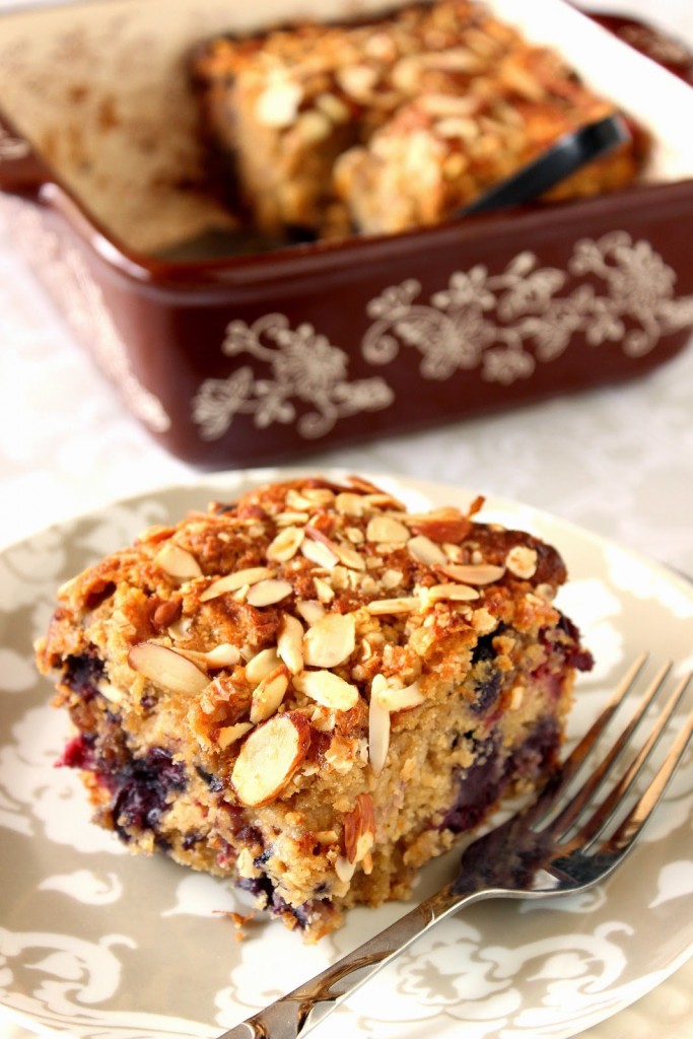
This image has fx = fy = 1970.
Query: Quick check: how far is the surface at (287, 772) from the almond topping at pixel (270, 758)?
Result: 0.4 cm
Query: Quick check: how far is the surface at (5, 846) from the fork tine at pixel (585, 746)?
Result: 10.2 cm
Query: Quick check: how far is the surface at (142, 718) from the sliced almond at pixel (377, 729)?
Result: 4.1 cm
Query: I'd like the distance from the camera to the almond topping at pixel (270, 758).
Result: 30.1 cm
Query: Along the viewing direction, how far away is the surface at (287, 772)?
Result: 29.8 cm
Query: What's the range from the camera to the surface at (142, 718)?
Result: 32.2 cm
